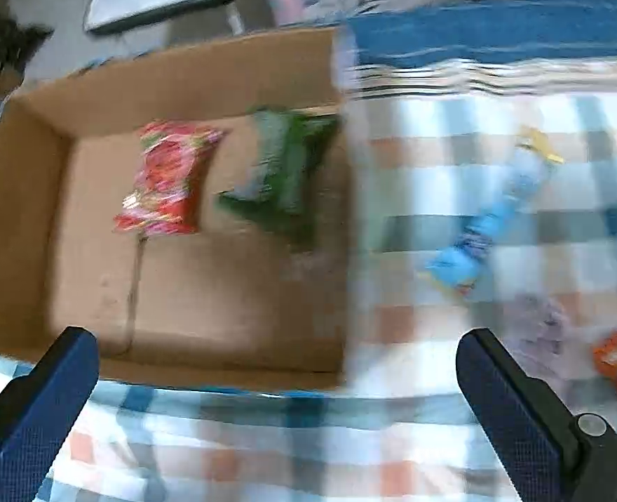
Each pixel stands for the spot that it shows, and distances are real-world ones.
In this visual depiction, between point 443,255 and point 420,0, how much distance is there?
0.895 m

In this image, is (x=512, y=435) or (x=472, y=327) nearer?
(x=512, y=435)

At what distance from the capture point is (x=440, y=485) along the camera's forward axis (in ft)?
0.985

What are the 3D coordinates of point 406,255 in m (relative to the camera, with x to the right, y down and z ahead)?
(0.080, 0.004, 0.347)

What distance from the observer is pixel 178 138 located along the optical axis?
1.239 feet

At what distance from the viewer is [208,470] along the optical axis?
32.4 centimetres

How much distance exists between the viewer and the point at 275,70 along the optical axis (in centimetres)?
34.1

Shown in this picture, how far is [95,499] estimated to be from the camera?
0.329 meters

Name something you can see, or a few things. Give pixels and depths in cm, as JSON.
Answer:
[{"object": "cardboard box", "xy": [167, 335], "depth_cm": 36.2}]

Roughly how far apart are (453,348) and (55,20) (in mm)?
2130

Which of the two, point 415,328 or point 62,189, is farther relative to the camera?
point 62,189

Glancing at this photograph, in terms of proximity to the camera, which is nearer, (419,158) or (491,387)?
(491,387)

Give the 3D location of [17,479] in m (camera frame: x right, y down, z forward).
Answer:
(-0.057, 0.048, 0.064)

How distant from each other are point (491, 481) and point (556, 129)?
31.2 cm

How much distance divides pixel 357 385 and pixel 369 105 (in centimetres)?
24.6

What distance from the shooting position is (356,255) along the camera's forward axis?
352 mm

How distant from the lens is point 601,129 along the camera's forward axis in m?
0.333

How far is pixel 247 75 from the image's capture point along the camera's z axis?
346mm
